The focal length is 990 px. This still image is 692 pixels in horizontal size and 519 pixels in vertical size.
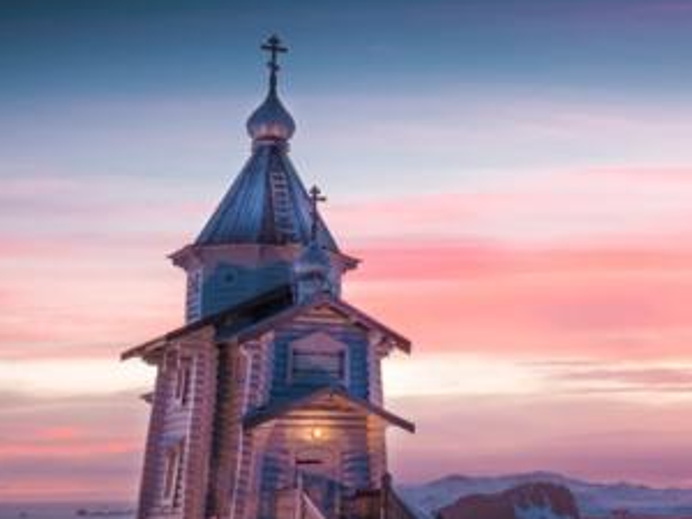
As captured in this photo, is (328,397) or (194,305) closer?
(328,397)

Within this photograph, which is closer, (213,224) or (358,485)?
(358,485)

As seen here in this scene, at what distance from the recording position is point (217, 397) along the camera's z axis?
3143 centimetres

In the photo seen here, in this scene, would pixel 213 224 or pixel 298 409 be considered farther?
pixel 213 224

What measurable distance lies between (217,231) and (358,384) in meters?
8.50

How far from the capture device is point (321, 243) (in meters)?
34.7

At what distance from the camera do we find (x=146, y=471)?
111 feet

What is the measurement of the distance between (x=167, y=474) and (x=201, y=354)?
4299 mm

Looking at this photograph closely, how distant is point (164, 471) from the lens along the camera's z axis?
1306 inches

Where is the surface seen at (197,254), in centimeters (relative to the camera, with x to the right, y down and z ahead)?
(-513, -11, 3567)

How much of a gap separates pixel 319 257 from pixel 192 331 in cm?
477

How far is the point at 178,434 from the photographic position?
32224 millimetres

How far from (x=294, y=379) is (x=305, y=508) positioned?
441 centimetres

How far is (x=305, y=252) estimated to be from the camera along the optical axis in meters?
31.2

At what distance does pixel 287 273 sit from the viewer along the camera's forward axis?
34649 millimetres

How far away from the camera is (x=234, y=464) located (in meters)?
30.1

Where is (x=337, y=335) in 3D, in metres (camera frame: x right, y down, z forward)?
(-0.22, 2.35, 30.48)

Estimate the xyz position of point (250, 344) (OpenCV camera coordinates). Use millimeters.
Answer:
(-2814, 2583, 30097)

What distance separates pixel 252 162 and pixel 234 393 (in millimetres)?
9682

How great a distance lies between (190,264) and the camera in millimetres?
36392

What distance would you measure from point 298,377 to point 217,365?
3.11 m
